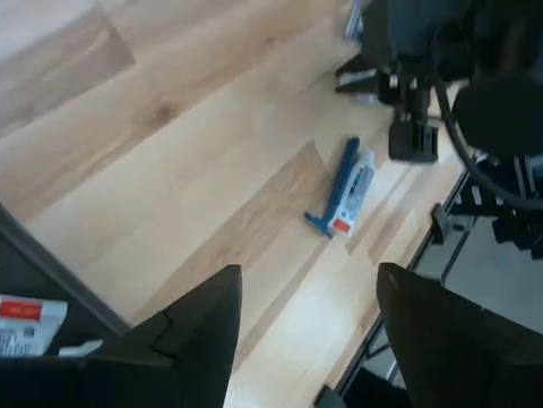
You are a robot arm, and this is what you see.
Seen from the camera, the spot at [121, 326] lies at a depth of 25.3 cm.
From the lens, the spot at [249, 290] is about 32.6 cm away.
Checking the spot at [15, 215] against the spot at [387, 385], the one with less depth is the spot at [15, 215].
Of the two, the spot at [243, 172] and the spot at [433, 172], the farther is the spot at [433, 172].
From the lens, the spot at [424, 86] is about 32.8 cm away.
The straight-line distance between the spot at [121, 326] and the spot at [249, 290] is 11.1 cm.
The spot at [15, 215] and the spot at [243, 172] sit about 16.7 cm from each other.
